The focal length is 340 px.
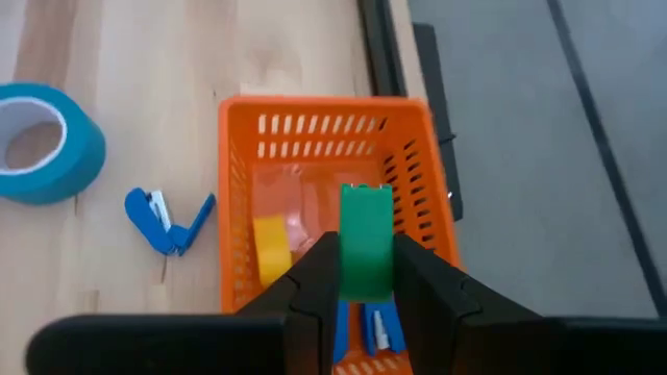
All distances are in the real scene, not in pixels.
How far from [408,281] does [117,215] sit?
179 millimetres

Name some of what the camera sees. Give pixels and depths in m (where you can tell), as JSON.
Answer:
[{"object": "orange bin", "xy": [239, 188]}, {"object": "green stapler", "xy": [366, 239], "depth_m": 0.098}]

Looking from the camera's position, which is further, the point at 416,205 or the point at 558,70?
the point at 558,70

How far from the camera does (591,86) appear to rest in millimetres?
1554

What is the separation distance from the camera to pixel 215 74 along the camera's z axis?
232mm

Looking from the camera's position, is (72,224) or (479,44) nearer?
(72,224)

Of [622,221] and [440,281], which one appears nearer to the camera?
[440,281]

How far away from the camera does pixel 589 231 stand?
130.6 cm

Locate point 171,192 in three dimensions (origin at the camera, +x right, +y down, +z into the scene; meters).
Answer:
(-0.098, 0.002, 0.203)

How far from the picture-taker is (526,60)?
1.517m

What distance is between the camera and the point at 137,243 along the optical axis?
0.626 feet

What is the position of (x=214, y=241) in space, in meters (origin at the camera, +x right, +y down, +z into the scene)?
(-0.071, 0.031, 0.200)

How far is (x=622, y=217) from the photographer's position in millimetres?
1363

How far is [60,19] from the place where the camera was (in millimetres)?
219

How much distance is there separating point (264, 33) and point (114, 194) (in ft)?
0.493

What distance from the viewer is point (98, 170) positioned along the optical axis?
195 millimetres

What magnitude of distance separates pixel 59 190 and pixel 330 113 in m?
0.150

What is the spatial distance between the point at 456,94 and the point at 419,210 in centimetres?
132.1
